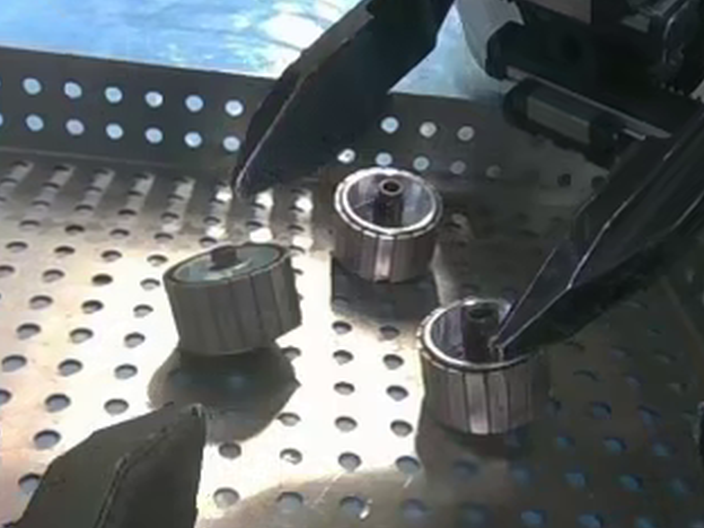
Question: Distance from camera: which is greater, the spot at pixel (118, 502) or the spot at pixel (350, 508)?
Answer: The spot at pixel (350, 508).

Question: Can you measure the spot at pixel (59, 490) to the spot at pixel (350, 508)?
Answer: 5.4 in.

Question: Find the distance between the spot at pixel (355, 493) and the camera.
Answer: 8.3 in.

Question: Which object lies further away from the lens, the spot at pixel (484, 192) or the spot at pixel (599, 71)?
Answer: The spot at pixel (484, 192).

Question: How far is the spot at pixel (59, 490) from where the picture was taken?
Answer: 3.0 in.

Question: Is the separation between the spot at pixel (393, 147) and the camera under 6 in? Return a boolean.
Answer: False

Question: distance between the spot at pixel (393, 147) and the spot at pixel (484, 192)?
Answer: 1.6 in.

